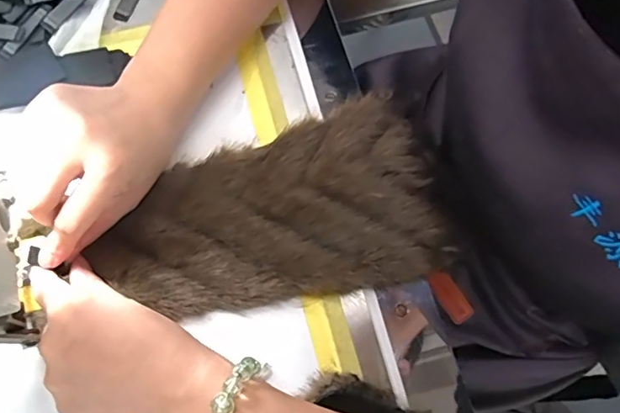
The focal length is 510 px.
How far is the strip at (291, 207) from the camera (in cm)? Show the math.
Edge pixels: (101, 281), (425, 158)
Physical size ≈ 22.3 cm
Size in the image = sqrt((425 - 101)^2 + (281 - 158)^2) = 347 px
Distance from the camera = focal length * physical size / size in the image = 510 * 22.3 / 347 = 32.8 cm
